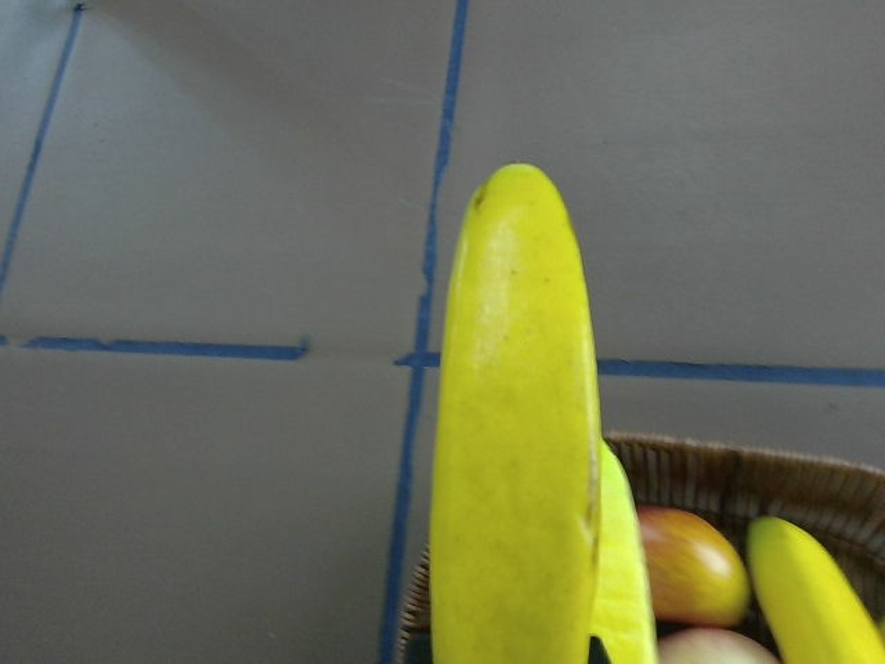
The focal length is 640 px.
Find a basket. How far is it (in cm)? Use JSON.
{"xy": [729, 484], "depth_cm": 33.4}
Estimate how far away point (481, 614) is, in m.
0.119
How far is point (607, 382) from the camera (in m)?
0.394
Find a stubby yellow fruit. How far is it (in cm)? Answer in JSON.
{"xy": [699, 577], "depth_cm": 30.0}
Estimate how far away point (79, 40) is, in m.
0.624
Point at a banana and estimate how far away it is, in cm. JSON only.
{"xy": [819, 619], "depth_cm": 26.5}
